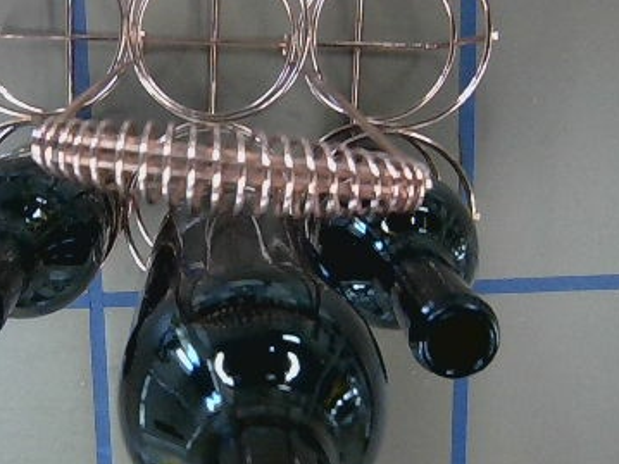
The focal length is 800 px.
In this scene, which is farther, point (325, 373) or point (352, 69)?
point (352, 69)

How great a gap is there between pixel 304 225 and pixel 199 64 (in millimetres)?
174

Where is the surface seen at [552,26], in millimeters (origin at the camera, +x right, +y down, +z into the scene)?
(148, -126, 506)

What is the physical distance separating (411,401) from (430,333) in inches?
11.50

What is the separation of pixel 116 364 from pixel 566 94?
13.14 inches

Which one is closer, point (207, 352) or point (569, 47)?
point (207, 352)

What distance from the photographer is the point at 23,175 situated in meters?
0.33

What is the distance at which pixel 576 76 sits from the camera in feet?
1.68

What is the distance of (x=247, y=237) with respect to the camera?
255mm

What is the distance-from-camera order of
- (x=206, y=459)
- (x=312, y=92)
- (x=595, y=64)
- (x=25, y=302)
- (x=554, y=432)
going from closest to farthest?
(x=206, y=459) < (x=25, y=302) < (x=312, y=92) < (x=595, y=64) < (x=554, y=432)

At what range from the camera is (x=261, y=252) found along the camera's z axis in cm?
23.5

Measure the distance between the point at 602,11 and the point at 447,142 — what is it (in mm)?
122

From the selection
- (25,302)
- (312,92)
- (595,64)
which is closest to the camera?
(25,302)

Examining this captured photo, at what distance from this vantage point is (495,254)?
1.737ft

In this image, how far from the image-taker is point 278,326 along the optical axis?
195mm

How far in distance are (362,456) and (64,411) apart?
0.37 metres

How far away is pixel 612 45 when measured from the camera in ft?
1.68

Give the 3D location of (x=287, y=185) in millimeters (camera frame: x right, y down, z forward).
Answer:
(-5, -10, 179)

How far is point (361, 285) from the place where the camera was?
35.0 centimetres

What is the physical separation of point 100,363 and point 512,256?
0.28 meters

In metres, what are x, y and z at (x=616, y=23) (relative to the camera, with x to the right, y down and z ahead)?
(0.187, -0.128, 0.510)

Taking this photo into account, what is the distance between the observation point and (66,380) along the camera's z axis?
51.2 cm

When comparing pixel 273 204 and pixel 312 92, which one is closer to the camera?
pixel 273 204
